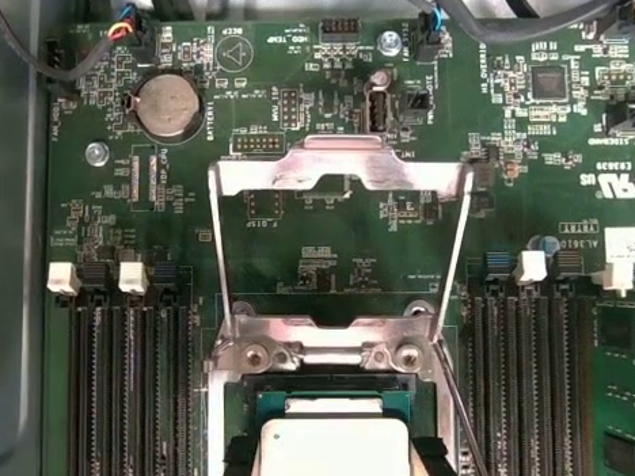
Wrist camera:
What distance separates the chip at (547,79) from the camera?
0.173 m
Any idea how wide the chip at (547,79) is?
0.011 m
